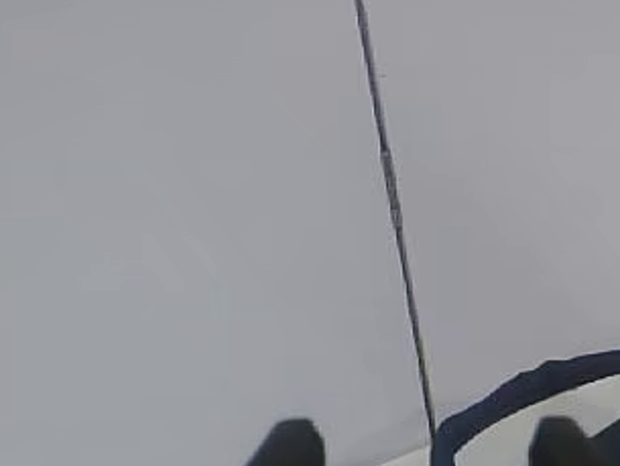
What depth does the camera see pixel (541,230) at?
(A) 96.2 centimetres (B) 48.9 centimetres
B

Find the distance between pixel (131,161) and pixel (222,137).
(A) 3.6 centimetres (B) 5.2 centimetres
A

Checking: how far is pixel (419,125) from my camera right now?
(A) 43.2 centimetres (B) 25.4 centimetres
A

Estimate the distance between the camera and pixel (423,88).
(A) 42.2 centimetres (B) 27.1 centimetres
A

How far is pixel (423,88) located from pixel (147,60)?
(A) 49.6 centimetres (B) 24.1 centimetres (C) 11.8 centimetres (D) 101.8 centimetres
C

Please report the distance between the lens and pixel (291,1).
(A) 37.9 centimetres (B) 63.9 centimetres (C) 181.3 centimetres (D) 107.6 centimetres
A

Along the viewing direction, how far away is pixel (131,161)?
(A) 10.1 centimetres (B) 39.5 centimetres (C) 20.0 centimetres (D) 5.1 centimetres
B

